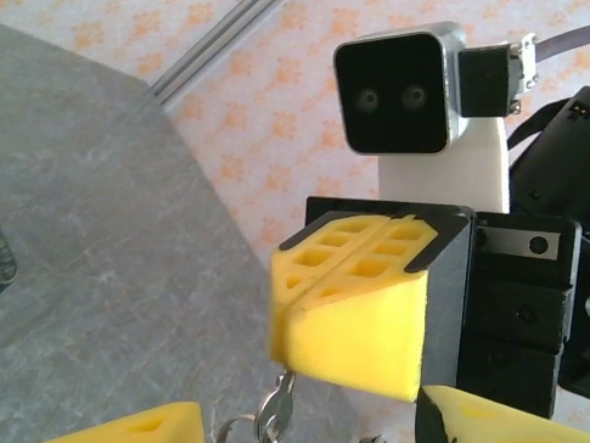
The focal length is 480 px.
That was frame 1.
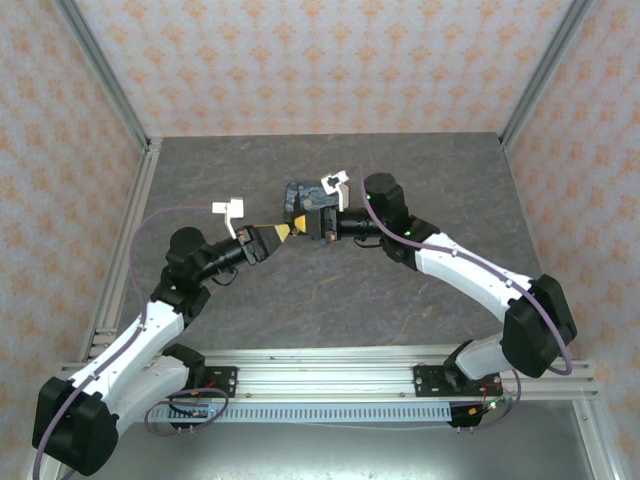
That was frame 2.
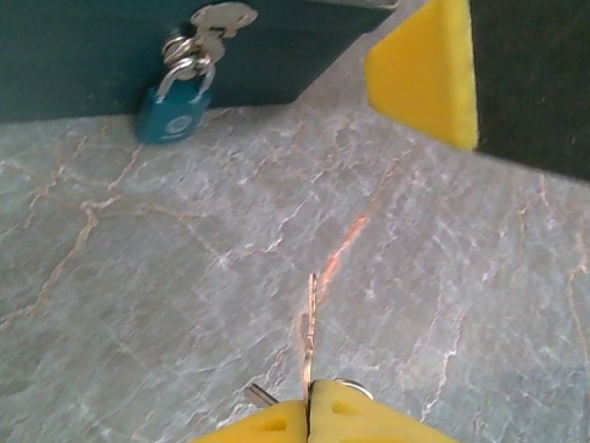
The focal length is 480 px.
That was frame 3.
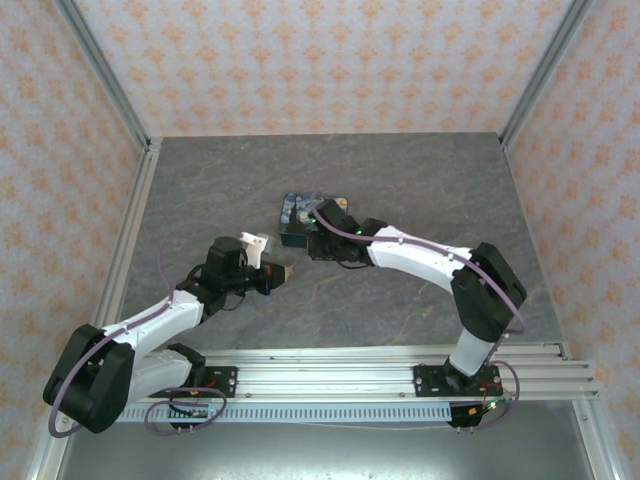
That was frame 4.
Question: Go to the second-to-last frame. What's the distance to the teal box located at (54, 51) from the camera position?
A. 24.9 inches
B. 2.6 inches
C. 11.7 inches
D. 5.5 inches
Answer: D

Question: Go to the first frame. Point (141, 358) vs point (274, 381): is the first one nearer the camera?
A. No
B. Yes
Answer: B

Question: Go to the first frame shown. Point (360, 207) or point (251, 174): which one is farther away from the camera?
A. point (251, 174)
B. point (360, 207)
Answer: A

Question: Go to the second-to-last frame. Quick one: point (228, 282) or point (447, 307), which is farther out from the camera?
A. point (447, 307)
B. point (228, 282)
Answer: A

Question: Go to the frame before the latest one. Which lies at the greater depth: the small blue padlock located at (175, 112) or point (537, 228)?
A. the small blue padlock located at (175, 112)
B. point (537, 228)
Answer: B

